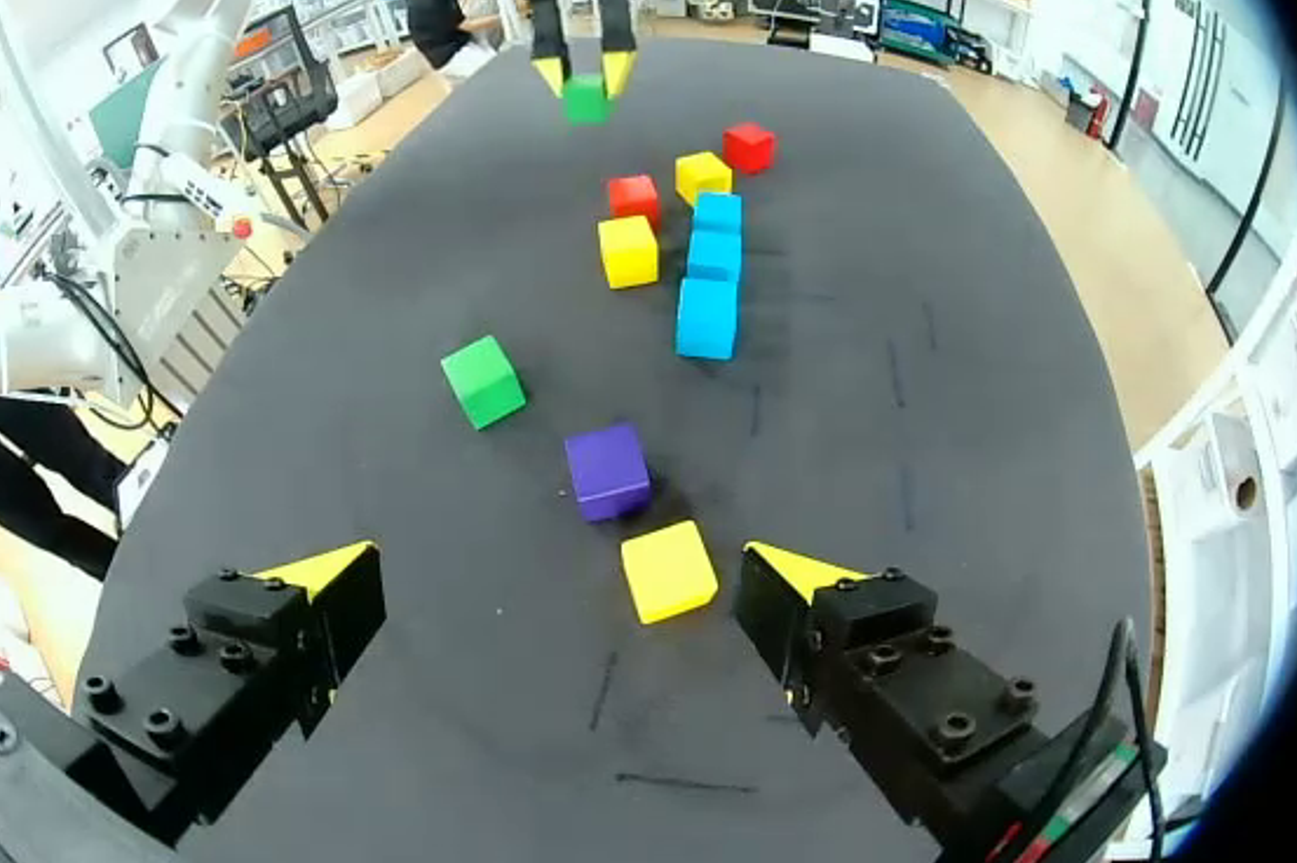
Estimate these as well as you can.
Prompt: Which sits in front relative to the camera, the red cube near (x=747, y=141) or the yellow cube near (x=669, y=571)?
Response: The yellow cube.

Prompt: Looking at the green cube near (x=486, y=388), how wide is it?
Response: 0.029 m.

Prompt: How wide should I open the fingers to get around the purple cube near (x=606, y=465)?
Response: 0.030 m.

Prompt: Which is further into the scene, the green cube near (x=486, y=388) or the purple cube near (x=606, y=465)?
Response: The green cube.

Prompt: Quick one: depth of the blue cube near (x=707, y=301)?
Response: 0.246 m.

